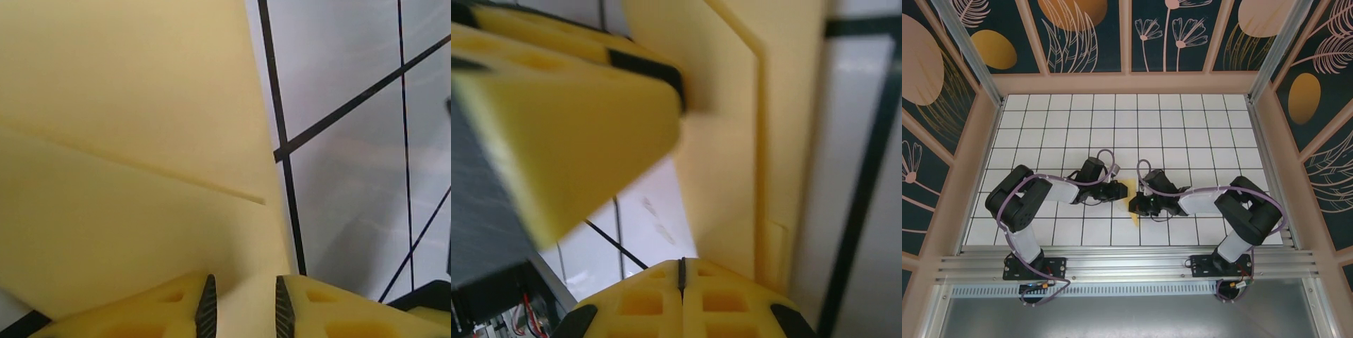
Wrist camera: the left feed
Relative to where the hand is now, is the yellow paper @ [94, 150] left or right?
left
